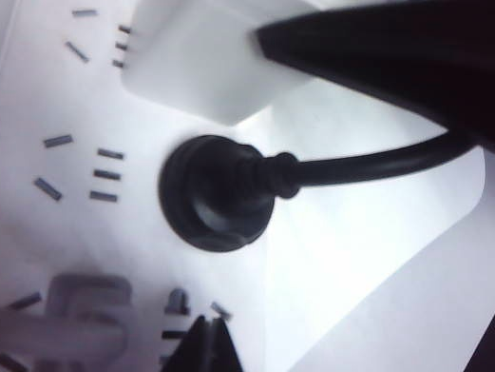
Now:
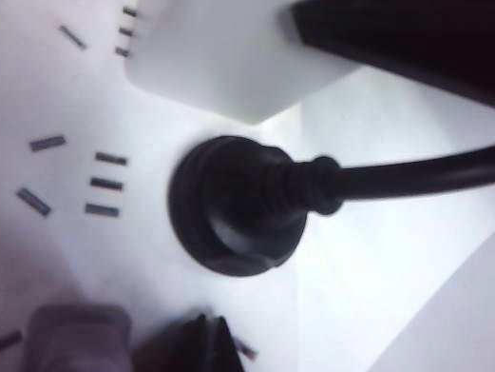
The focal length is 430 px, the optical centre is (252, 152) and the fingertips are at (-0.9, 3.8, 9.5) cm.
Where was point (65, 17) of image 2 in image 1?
[70, 35]
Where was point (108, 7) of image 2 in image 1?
[106, 25]
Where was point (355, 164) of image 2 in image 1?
[312, 158]
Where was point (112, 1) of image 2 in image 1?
[109, 20]
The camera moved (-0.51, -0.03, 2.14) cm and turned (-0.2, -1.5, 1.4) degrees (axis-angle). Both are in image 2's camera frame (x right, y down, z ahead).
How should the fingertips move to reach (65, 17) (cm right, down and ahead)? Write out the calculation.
Match in image 1: (70, 35)
Lens distortion: small
Without the rotation = (70, 35) rotated by (0.2, 1.5, -1.4) degrees = (80, 39)
Parallax in y = 39 − 17 = 22 px
Pixels from centre = 39 − 152 = -113 px
Depth = (focal length × move down − pixels from centre × move ahead) ÷ parallax = (430 × (-0.03) − (-113) × 2.14) ÷ 22 = (-12.9 − (-241.82)) ÷ 22 = 228.92 ÷ 22 = 10.4 cm
Right of the camera = (x − centre x) × depth ÷ focal length = (65 − 252) × 10.4 ÷ 430 = -4.5 cm
Down from the camera = (y − centre y) × depth ÷ focal length = (17 − 152) × 10.4 ÷ 430 = -3.3 cm
Offset = (right, down, depth) − fingertips = (-4.5, -3.3, 10.4) − (-0.9, 3.8, 9.5) = (-3.6, -7.1, 0.9) cm
Between the fingers? no
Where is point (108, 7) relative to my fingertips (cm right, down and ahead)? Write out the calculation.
Match in image 1: (106, 25)
Lens distortion: small
Without the rotation = (106, 25) rotated by (0.2, 1.5, -1.4) degrees = (115, 28)
Parallax in y = 28 − 7 = 21 px
Pixels from centre = 28 − 152 = -124 px
Depth = (focal length × move down − pixels from centre × move ahead) ÷ parallax = (430 × (-0.03) − (-124) × 2.14) ÷ 21 = (-12.9 − (-265.36)) ÷ 21 = 252.46 ÷ 21 = 12.0 cm
Right of the camera = (x − centre x) × depth ÷ focal length = (108 − 252) × 12.0 ÷ 430 = -4.0 cm
Down from the camera = (y − centre y) × depth ÷ focal length = (7 − 152) × 12.0 ÷ 430 = -4.0 cm
Offset = (right, down, depth) − fingertips = (-4.0, -4.0, 12.0) − (-0.9, 3.8, 9.5) = (-3.1, -7.8, 2.5) cm
Between the fingers? no
